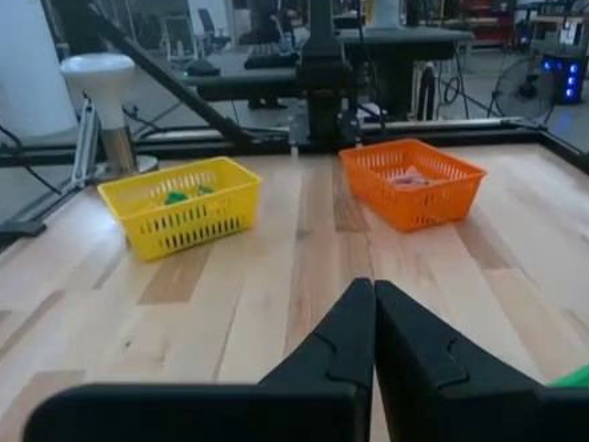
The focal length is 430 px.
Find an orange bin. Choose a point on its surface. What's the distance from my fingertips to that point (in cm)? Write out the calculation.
Where the fingertips would meet: pixel (374, 296), depth: about 10.9 cm
Orange bin: pixel (428, 205), depth: about 46.2 cm
Forward = object depth - fingertip depth = 46.2 - 10.9 = 35.3 cm
Right of the fingertips: about 9.2 cm
Down from the fingertips: about -3.6 cm
Distance = sqrt(forward^2 + right^2 + down^2) = sqrt(35.3^2 + 9.2^2 + (-3.6)^2) = 36.7 cm
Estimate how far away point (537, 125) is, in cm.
75.7
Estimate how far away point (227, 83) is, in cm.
111.6
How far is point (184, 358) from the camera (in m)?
0.32
